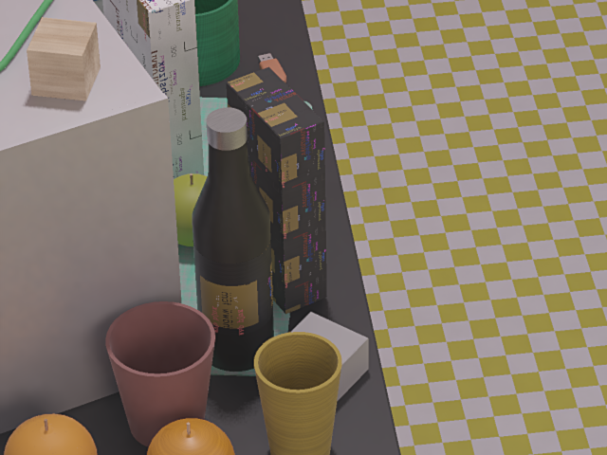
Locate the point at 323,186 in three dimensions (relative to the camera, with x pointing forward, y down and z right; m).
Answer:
(1.908, -0.033, 0.016)

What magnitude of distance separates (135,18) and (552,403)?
3.484ft

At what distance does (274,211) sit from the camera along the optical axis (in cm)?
191.4

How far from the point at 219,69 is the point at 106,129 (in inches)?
18.71

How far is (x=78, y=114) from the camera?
173.8cm

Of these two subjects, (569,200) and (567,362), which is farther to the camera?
(569,200)

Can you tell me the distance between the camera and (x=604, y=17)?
3.50 metres

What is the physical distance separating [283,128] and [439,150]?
1.42m

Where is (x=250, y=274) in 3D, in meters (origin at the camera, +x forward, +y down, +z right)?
(1.859, 0.036, -0.041)

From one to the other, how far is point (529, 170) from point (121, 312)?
1.45 meters

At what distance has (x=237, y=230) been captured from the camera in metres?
1.83

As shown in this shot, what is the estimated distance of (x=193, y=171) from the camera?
2.10m

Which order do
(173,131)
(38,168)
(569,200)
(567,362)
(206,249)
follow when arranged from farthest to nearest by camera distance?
(569,200), (567,362), (173,131), (206,249), (38,168)

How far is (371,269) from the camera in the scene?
3087 millimetres

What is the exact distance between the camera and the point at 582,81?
3.38 meters

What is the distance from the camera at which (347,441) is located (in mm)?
1863

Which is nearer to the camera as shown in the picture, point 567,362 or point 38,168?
point 38,168
